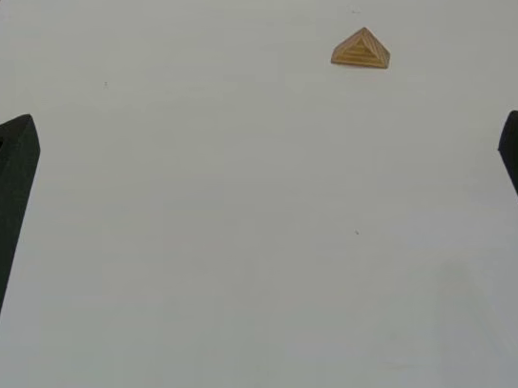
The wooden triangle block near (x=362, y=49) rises 0.02 meters from the table.
